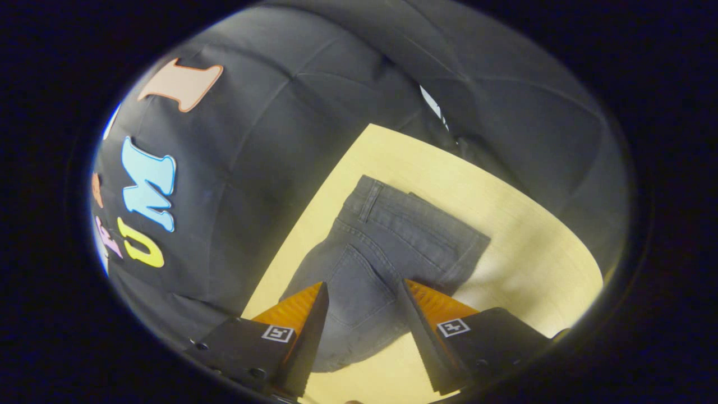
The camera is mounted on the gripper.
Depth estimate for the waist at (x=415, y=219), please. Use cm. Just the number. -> 18.0
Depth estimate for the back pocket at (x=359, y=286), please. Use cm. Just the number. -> 19.8
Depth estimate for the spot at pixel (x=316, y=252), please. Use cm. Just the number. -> 26.7
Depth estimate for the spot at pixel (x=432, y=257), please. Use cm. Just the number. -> 15.7
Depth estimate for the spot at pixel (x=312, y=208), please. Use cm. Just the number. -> 40.8
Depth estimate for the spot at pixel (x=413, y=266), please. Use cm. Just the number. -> 16.8
